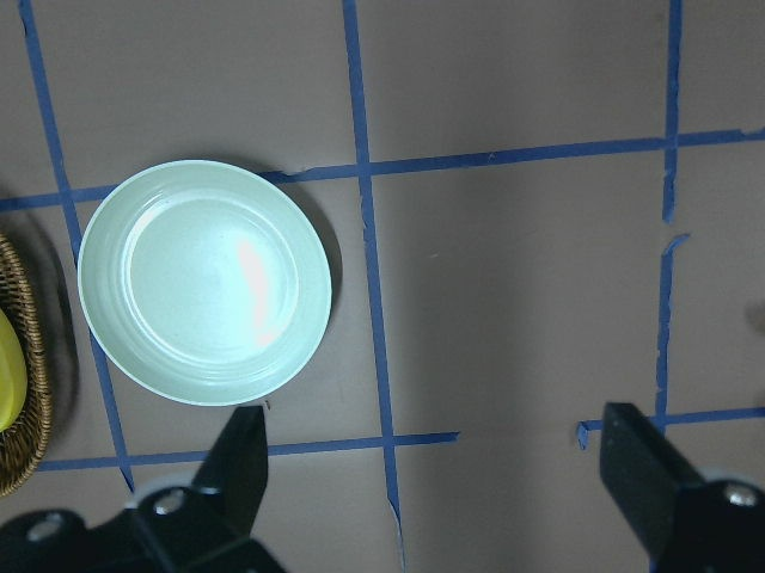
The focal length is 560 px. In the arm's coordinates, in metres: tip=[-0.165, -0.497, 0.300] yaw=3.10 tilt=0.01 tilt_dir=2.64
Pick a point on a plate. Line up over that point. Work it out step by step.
Plate: at (203, 269)
Spot straight below the gripper: (410, 254)
Offset right in the image ≈ -0.165 m
Offset up in the image ≈ -0.009 m
Image right, in the arm's axes = (cos(yaw), sin(yaw)) = (cos(3.10), sin(3.10)) = (-0.999, 0.042)
Image up, in the arm's axes = (-sin(yaw), cos(yaw)) = (-0.042, -0.999)
Move = offset right × image right + offset up × image up = -0.165 × (-0.999, 0.042) + (-0.009) × (-0.042, -0.999) = (0.165, 0.002) m
New position = tip + move = (-0.165, -0.497) + (0.165, 0.002) = (0.000, -0.495) m
Distance to move = √(0.165² + 0.002²) = 0.165 m
Lined up already (within 0.02 m)? 0.165 ≥ 0.02, so no
